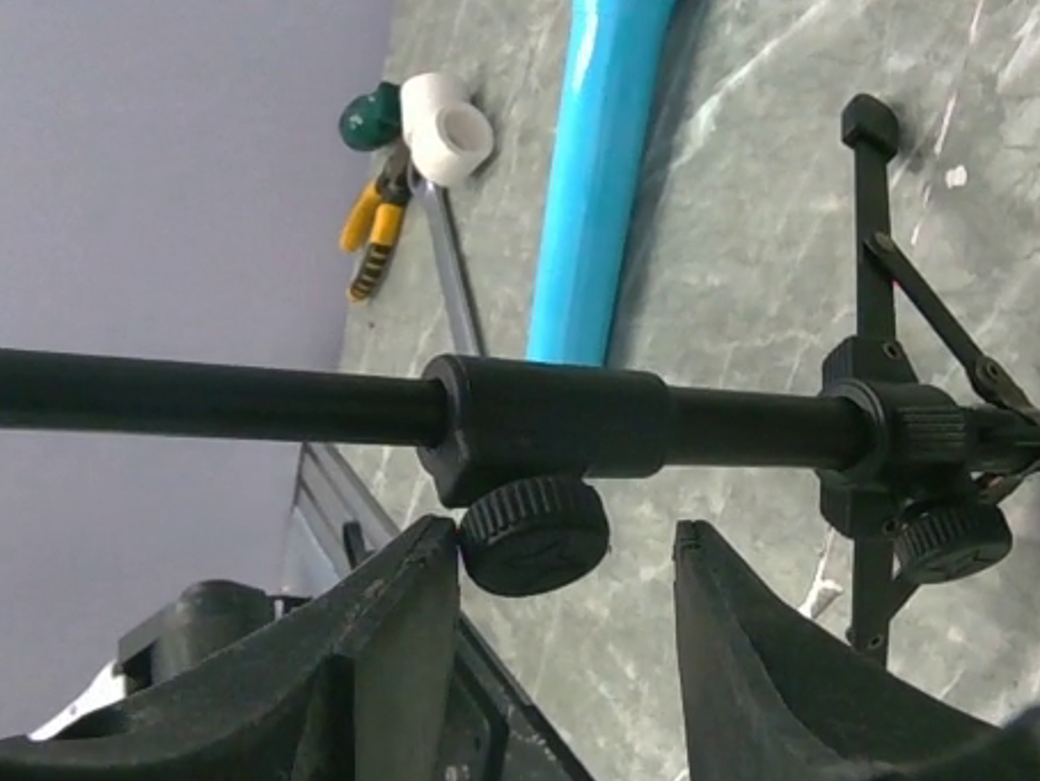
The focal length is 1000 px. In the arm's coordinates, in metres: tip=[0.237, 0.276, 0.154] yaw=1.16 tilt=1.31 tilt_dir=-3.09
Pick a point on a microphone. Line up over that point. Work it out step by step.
Microphone: pixel (599, 159)
Going straight down, the gripper lands at: (561, 537)
Error right in the picture ≈ -0.171 m, ignoring height (the point only appears right of the landing spot because of the viewpoint)
Error up in the picture ≈ 0.152 m
Picture right, in the arm's axes = (cos(yaw), sin(yaw)) = (cos(1.16), sin(1.16)) = (0.399, 0.917)
Picture up, in the arm's axes = (-sin(yaw), cos(yaw)) = (-0.917, 0.399)
Move = error right × picture right + error up × picture up = -0.171 × (0.399, 0.917) + 0.152 × (-0.917, 0.399) = (-0.208, -0.096) m
New position = tip + move = (0.237, 0.276) + (-0.208, -0.096) = (0.029, 0.180) m
Distance to move = √((-0.208)² + (-0.096)²) = 0.229 m
Lined up already (within 0.02 m)? 0.229 ≥ 0.02, so no
